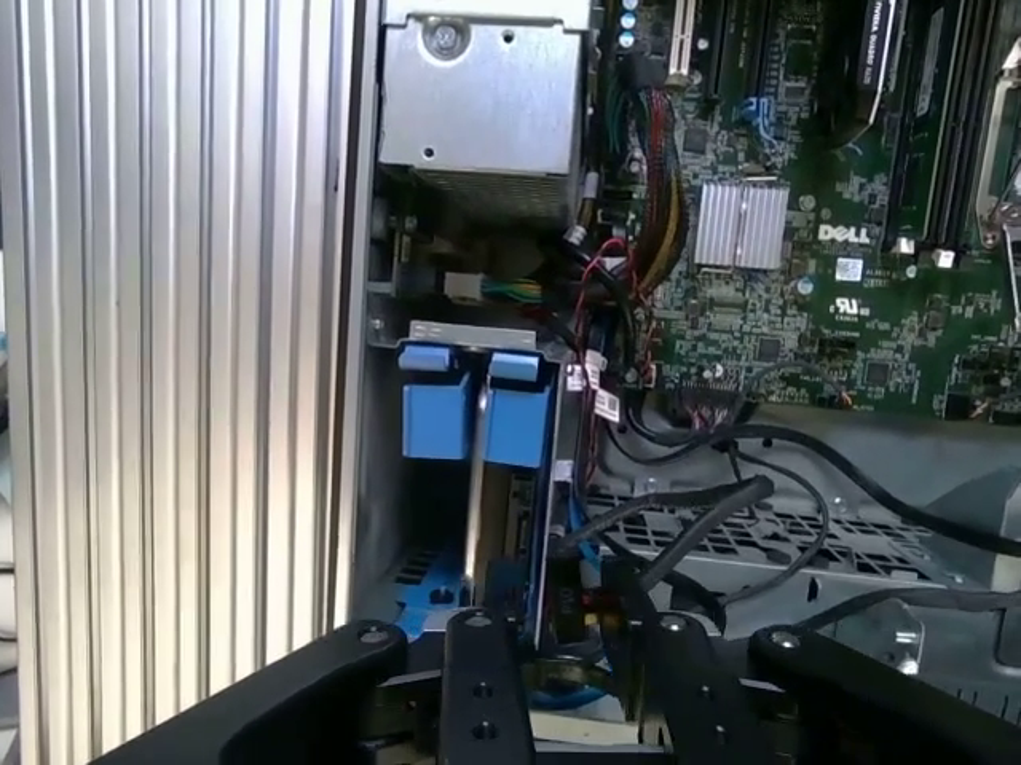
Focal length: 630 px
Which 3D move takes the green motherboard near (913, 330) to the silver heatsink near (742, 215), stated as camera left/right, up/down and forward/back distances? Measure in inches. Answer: Left: 3.7 in, up: 2.3 in and back: 0.3 in.
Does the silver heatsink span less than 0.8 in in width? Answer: Nope.
